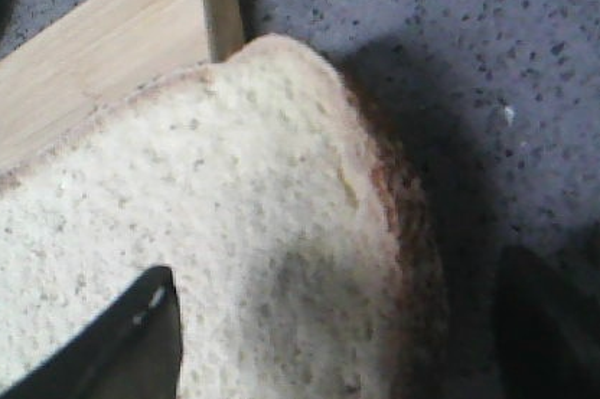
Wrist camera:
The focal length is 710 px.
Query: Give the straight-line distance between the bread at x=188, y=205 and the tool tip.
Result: The bread at x=188, y=205 is 2.1 inches away.
